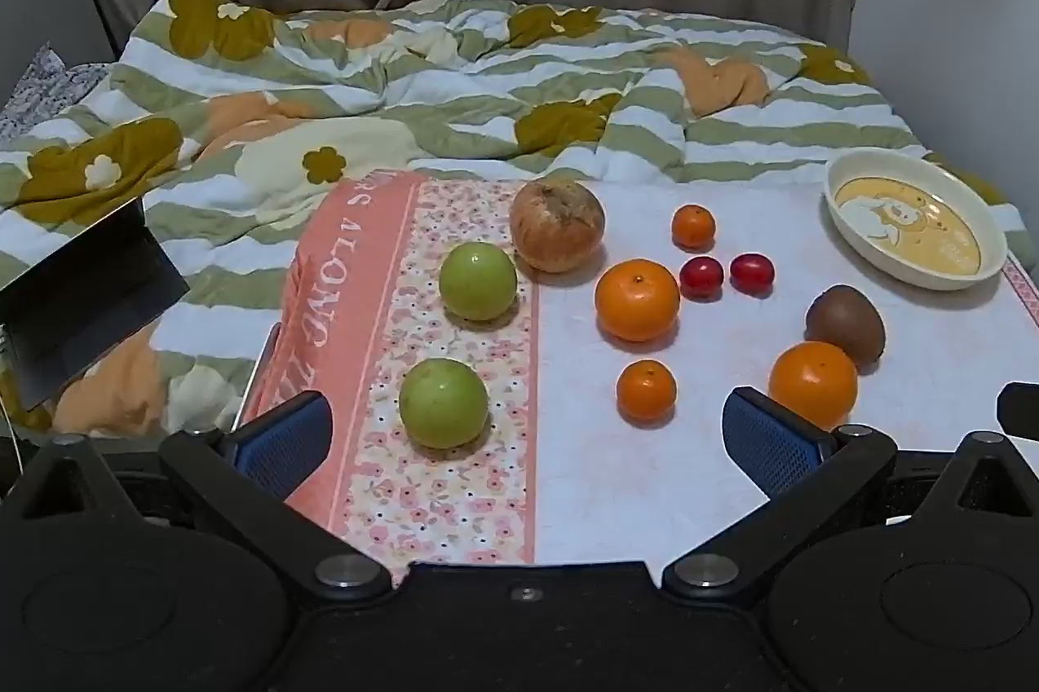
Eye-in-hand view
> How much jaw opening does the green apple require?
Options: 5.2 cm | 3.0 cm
5.2 cm
